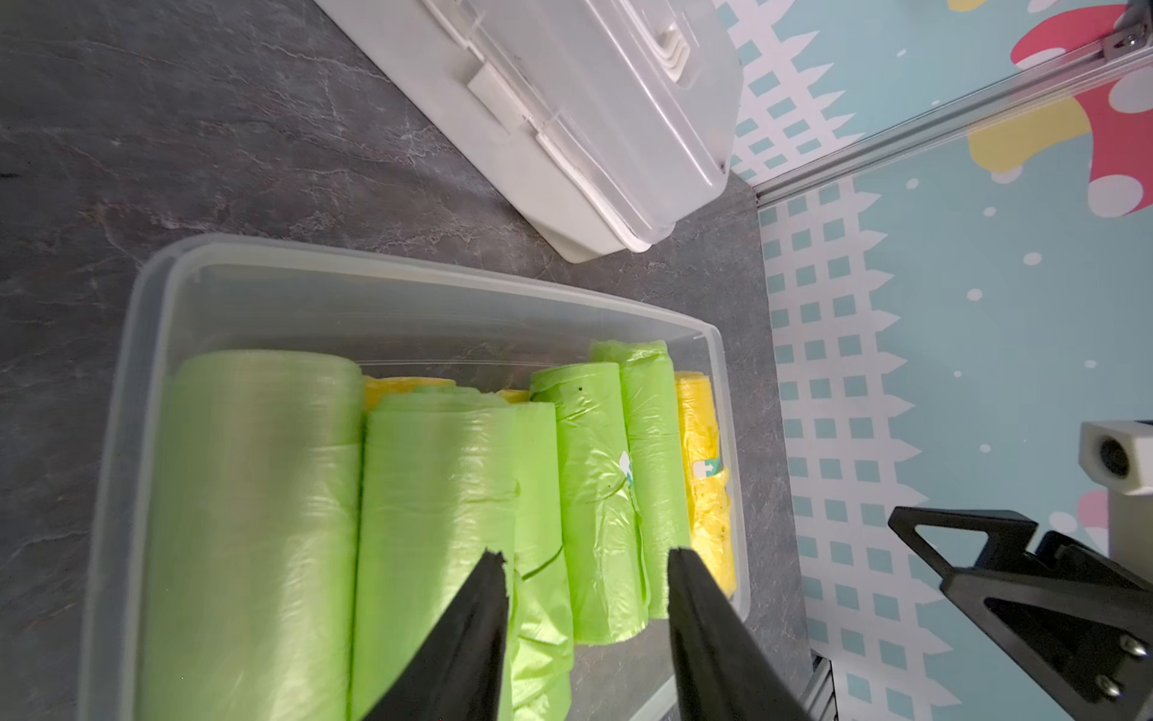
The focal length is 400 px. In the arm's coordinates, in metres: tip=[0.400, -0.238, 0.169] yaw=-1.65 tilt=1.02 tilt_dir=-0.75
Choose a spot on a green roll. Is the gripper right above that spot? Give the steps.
Green roll: at (250, 566)
Where the gripper would land: (358, 519)
Error right in the picture ≈ -0.055 m
Error up in the picture ≈ 0.002 m
Picture right, in the arm's axes = (cos(yaw), sin(yaw)) = (cos(-1.65), sin(-1.65)) = (-0.079, -0.997)
Picture up, in the arm's axes = (-sin(yaw), cos(yaw)) = (0.997, -0.079)
Move = error right · picture right + error up · picture up = -0.055 · (-0.079, -0.997) + 0.002 · (0.997, -0.079) = (0.006, 0.055) m
Goal = tip + move = (0.400, -0.238) + (0.006, 0.055) = (0.406, -0.183) m
Distance to move = √(0.006² + 0.055²) = 0.055 m
Lined up (within 0.02 m)? 0.055 ≥ 0.02, so no
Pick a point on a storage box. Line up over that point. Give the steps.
Storage box: at (226, 291)
Where the gripper would land: (358, 519)
Error right in the picture ≈ -0.070 m
Error up in the picture ≈ 0.067 m
Picture right, in the arm's axes = (cos(yaw), sin(yaw)) = (cos(-1.65), sin(-1.65)) = (-0.079, -0.997)
Picture up, in the arm's axes = (-sin(yaw), cos(yaw)) = (0.997, -0.079)
Move = error right · picture right + error up · picture up = -0.070 · (-0.079, -0.997) + 0.067 · (0.997, -0.079) = (0.072, 0.064) m
Goal = tip + move = (0.400, -0.238) + (0.072, 0.064) = (0.472, -0.174) m
Distance to move = √(0.072² + 0.064²) = 0.096 m
Lined up before moving (within 0.02 m)? 0.096 ≥ 0.02, so no
